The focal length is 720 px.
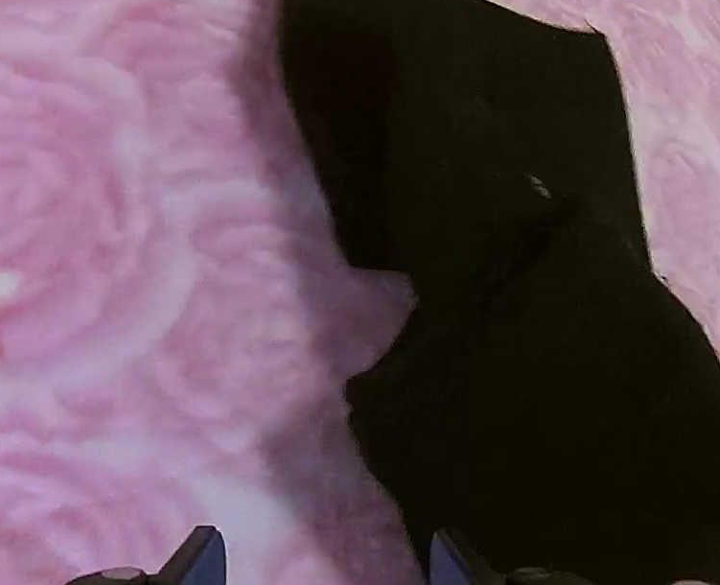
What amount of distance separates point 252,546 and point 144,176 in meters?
0.163

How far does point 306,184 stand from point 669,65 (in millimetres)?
441

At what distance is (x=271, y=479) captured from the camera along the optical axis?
0.943 feet

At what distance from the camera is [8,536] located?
0.740ft

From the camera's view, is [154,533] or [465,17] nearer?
[154,533]

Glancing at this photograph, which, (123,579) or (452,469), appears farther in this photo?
(452,469)

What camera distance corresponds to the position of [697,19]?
673mm

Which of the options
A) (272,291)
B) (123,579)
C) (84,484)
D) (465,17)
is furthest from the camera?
(465,17)

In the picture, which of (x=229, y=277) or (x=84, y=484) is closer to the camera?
(x=84, y=484)

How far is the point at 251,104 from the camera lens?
13.44 inches

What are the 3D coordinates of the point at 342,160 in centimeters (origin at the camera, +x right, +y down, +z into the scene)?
(-0.8, -6.5, 34.6)

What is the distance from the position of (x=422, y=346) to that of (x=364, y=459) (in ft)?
0.184

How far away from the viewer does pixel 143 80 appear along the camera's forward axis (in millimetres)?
312

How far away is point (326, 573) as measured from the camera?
288 mm

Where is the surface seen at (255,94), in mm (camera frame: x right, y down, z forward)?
(-51, -99, 344)

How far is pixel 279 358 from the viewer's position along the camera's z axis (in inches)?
12.13

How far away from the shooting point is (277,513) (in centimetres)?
28.4

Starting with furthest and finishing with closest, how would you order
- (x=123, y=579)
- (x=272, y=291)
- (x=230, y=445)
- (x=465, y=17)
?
(x=465, y=17)
(x=272, y=291)
(x=230, y=445)
(x=123, y=579)

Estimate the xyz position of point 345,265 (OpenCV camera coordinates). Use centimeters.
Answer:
(-0.7, -1.3, 34.1)

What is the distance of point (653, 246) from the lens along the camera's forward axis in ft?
1.656

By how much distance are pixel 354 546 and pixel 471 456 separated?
65 millimetres

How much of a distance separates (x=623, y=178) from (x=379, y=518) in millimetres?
312

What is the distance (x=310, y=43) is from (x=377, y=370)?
0.173m
